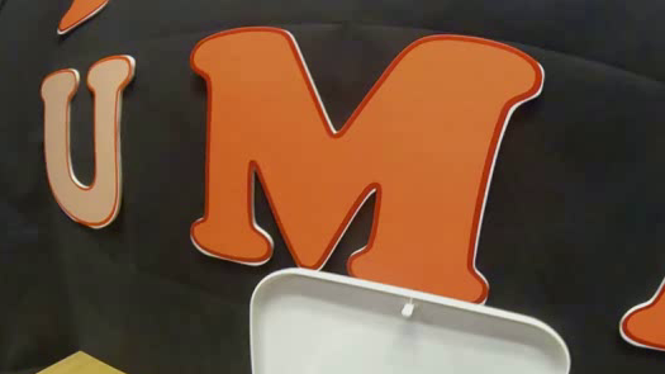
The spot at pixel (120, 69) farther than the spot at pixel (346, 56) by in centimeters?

11.5

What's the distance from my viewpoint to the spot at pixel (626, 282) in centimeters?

29.9

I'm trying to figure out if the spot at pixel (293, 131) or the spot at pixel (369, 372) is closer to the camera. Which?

spot at pixel (369, 372)

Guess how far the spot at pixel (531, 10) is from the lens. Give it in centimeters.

29.6

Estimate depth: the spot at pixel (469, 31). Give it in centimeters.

32.0

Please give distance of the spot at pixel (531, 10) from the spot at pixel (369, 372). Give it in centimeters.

34.6

